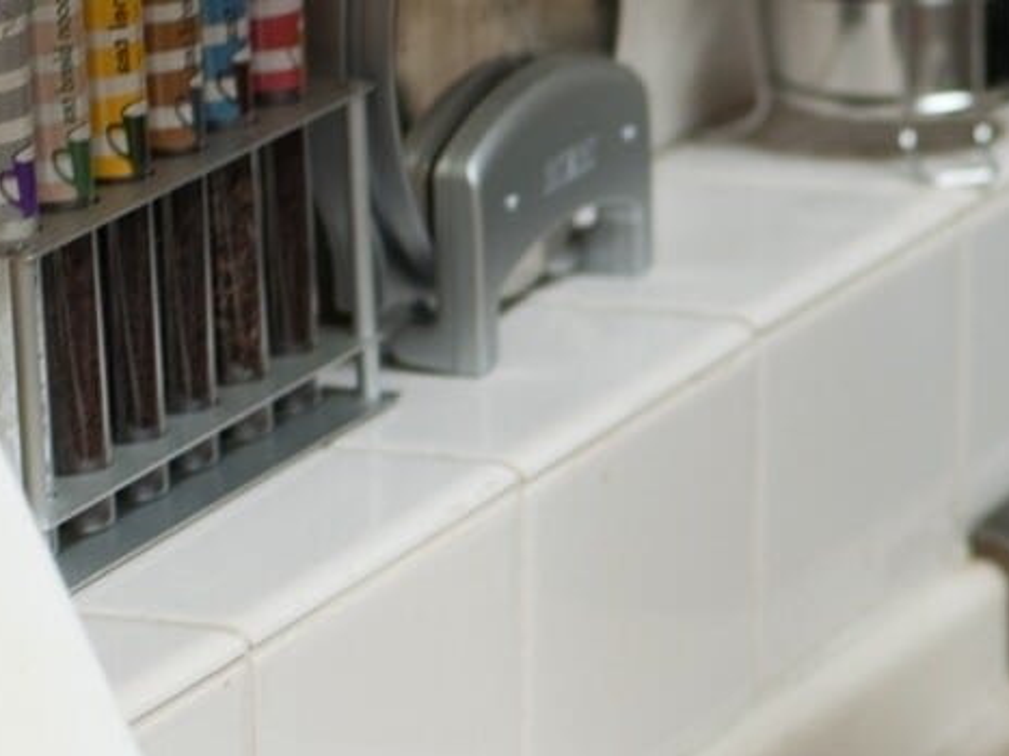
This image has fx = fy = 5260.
**Estimate depth: the kitchen shelf at (x=227, y=400). I need it in cm.**
roughly 145 centimetres

